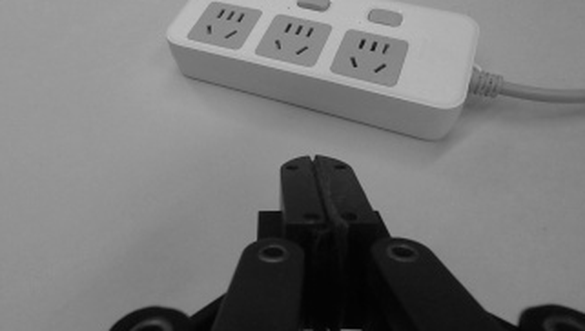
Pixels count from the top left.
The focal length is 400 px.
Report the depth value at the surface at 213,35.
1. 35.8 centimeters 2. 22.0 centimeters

2

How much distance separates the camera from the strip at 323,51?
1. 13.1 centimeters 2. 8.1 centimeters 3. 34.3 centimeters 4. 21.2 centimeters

4

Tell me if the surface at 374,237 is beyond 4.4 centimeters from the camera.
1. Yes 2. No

1

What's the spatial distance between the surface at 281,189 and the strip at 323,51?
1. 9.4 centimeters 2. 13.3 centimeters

2

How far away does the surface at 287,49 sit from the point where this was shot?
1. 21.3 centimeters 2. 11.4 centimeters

1

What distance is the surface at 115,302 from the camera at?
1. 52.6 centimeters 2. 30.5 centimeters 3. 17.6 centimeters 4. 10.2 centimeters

3

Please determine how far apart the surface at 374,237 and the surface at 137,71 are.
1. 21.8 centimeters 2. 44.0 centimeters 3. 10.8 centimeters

1

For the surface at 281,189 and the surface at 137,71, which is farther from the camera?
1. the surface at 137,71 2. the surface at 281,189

1

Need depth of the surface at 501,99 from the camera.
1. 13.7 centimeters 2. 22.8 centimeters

2

